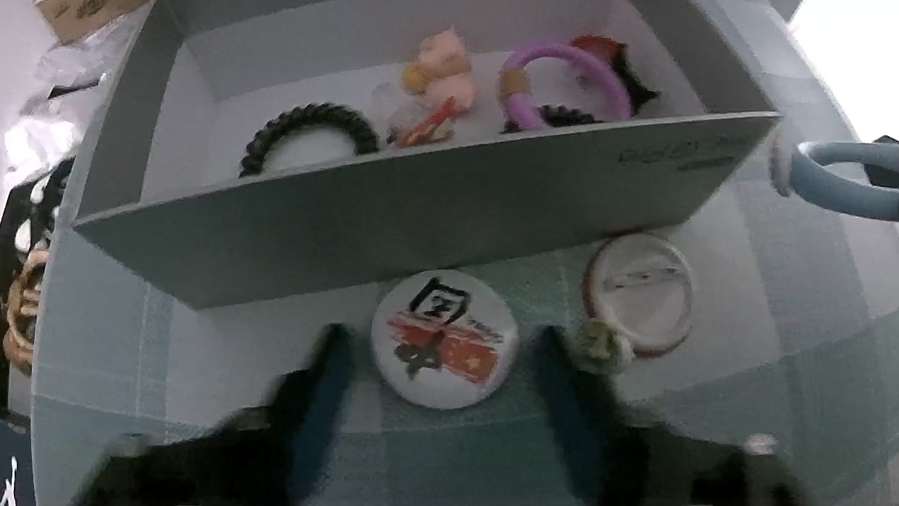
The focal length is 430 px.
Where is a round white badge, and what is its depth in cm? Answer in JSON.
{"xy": [443, 334], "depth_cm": 11.8}
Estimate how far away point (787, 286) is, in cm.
12.8
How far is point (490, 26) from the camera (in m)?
0.158
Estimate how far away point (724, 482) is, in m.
0.058
